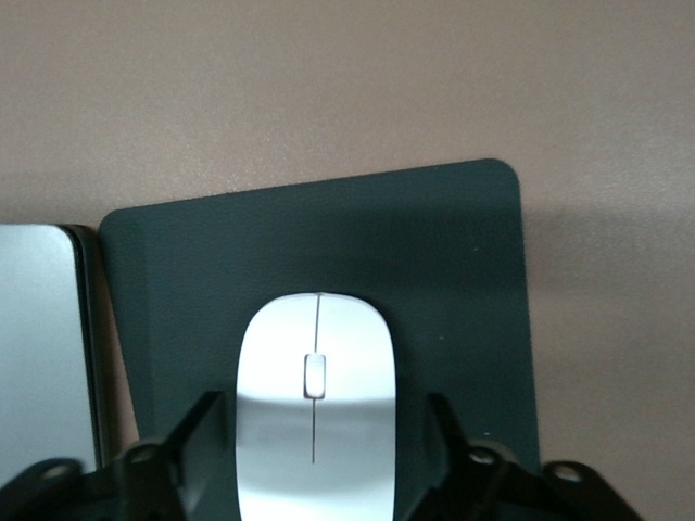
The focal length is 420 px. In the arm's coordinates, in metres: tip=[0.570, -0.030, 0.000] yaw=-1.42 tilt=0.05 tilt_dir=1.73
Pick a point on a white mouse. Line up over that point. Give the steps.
White mouse: at (317, 371)
Where the gripper would land: (324, 424)
Offset right in the image: about 0.000 m
Offset up in the image: about 0.027 m
Image right, in the arm's axes = (cos(yaw), sin(yaw)) = (cos(-1.42), sin(-1.42)) = (0.150, -0.989)
Image up, in the arm's axes = (-sin(yaw), cos(yaw)) = (0.989, 0.150)
Move = offset right * image right + offset up * image up = 0.000 * (0.150, -0.989) + 0.027 * (0.989, 0.150) = (0.027, 0.004) m
New position = tip + move = (0.570, -0.030) + (0.027, 0.004) = (0.597, -0.026) m
Distance to move = sqrt(0.027^2 + 0.004^2) = 0.027 m
Lined up already (within 0.02 m)? 0.027 >= 0.02, so no
